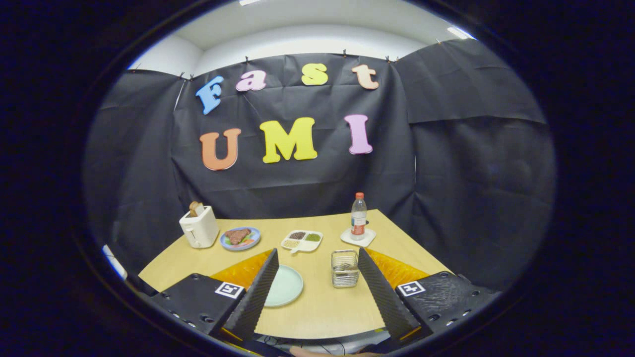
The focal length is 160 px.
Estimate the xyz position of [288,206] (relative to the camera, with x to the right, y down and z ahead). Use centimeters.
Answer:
(-22.1, 17.8, 103.3)

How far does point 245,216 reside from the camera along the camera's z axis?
0.988 metres

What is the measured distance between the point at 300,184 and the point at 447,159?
93.3cm

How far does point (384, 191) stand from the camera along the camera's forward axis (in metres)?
1.058

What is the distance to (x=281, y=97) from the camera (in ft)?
2.941

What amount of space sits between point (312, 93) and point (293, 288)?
1.198 metres

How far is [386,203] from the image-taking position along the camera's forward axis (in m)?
1.062

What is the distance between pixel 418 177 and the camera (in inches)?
37.23

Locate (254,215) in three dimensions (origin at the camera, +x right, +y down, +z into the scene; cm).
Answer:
(-46.1, 25.7, 100.0)

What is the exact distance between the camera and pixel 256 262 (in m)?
0.106

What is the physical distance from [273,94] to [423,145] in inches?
42.26

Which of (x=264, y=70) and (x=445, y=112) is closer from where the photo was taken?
(x=445, y=112)

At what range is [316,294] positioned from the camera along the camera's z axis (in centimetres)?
33.0

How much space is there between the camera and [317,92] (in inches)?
36.81

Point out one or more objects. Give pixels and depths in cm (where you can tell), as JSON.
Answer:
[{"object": "white toaster", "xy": [199, 229], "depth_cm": 48.0}, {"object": "white divided dish", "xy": [302, 241], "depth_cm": 62.2}, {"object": "wire cutlery holder", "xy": [345, 268]}, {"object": "pale green plate", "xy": [286, 287], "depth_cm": 35.2}, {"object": "wooden table", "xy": [322, 307]}, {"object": "bottle", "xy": [358, 217], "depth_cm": 58.1}]

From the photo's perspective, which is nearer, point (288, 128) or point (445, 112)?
point (445, 112)

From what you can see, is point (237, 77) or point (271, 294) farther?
point (237, 77)

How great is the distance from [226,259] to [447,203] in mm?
1152
